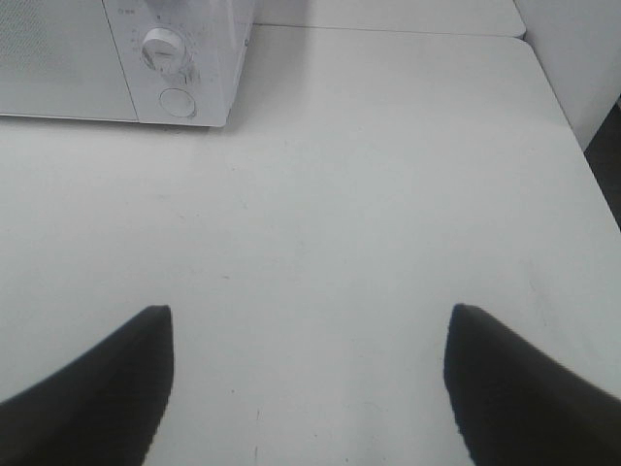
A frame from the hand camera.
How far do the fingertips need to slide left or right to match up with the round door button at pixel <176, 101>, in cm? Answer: 12.8cm left
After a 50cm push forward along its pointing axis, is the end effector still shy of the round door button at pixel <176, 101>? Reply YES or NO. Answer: NO
